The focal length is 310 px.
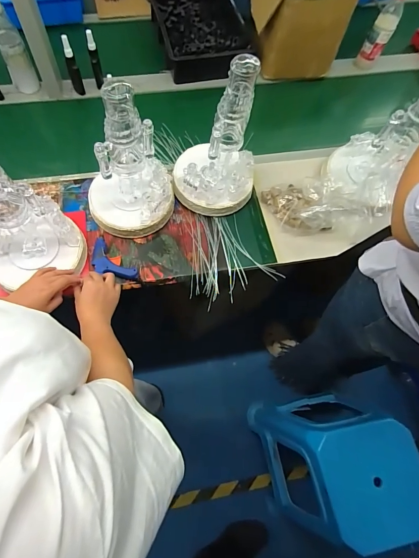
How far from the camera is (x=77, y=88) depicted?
906mm

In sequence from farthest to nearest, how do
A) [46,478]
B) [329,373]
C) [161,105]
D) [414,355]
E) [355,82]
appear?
[329,373] → [355,82] → [161,105] → [414,355] → [46,478]

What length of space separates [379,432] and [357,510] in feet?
0.688

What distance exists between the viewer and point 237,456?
1.271 metres

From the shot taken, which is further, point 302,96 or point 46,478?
point 302,96

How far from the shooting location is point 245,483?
1255mm

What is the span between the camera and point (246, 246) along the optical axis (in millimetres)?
804

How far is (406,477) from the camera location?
0.932m

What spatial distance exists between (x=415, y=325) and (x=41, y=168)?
1.183 m

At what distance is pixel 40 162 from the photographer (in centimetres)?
104.8

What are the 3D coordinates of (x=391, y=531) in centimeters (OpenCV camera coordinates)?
(46.0, 64.7, 87.6)

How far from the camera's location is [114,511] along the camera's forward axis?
0.193 metres

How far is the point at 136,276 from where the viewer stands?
2.324 ft

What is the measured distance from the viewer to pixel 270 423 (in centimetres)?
118.7

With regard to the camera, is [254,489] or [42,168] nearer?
[42,168]

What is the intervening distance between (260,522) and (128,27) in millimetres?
1915

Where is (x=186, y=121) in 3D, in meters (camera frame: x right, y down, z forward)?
(-0.088, -0.544, 1.052)

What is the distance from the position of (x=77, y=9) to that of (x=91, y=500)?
141.1 centimetres

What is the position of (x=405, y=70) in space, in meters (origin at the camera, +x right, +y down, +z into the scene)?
(0.665, -0.723, 1.128)

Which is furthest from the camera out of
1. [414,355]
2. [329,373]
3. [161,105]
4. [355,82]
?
[329,373]

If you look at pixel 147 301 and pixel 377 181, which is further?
pixel 147 301

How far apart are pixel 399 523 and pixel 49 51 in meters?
1.600

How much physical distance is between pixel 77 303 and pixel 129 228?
0.741ft
